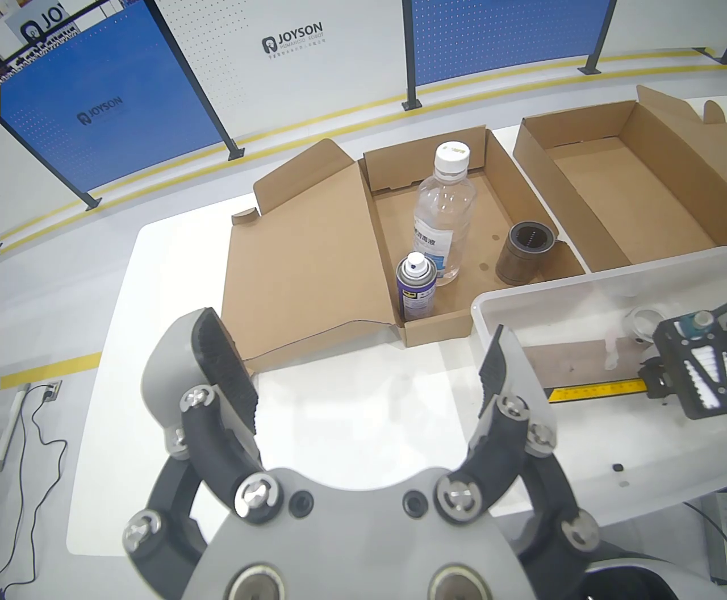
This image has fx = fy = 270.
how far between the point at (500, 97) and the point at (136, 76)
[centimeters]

approx 263.7 centimeters

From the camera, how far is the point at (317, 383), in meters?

Maybe 0.357 meters.

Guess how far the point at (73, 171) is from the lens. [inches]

87.2 inches.

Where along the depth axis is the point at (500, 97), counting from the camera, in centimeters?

The depth is 196.7 centimeters.

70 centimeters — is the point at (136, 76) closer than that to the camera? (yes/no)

No

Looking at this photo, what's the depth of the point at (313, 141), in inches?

83.6 inches, roughly.

